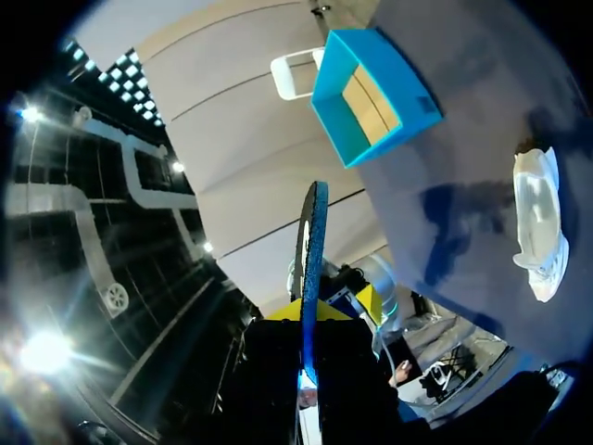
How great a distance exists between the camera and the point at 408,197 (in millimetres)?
609

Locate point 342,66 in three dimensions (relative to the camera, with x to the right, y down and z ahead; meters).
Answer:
(0.100, -0.489, 0.434)

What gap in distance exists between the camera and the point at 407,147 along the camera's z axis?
49.1cm

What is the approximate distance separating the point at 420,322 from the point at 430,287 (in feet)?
6.43

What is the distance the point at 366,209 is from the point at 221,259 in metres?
1.39

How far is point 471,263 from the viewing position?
0.41 metres

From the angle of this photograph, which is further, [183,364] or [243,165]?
[183,364]

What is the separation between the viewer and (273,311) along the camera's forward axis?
2.09 meters

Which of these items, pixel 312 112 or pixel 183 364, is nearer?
pixel 312 112

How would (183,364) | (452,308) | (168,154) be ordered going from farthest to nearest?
(168,154)
(183,364)
(452,308)

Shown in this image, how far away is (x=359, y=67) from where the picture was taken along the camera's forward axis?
1.448 feet

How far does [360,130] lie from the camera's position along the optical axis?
25.81 inches

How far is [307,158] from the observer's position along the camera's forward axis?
5.743 feet

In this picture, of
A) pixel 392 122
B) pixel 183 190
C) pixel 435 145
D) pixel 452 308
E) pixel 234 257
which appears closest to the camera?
pixel 435 145

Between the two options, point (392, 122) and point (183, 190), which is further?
point (183, 190)

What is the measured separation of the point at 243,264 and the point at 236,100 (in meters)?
1.54

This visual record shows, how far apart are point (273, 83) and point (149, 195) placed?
4.45m

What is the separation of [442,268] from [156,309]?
4.91 meters

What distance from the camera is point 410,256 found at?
2.482 ft

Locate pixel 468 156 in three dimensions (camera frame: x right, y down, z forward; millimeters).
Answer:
(346, -156, 297)

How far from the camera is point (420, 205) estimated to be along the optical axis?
561mm

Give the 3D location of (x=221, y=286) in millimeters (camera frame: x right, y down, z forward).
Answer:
(-2982, 2010, 5988)

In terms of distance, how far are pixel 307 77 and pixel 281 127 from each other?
0.60 meters
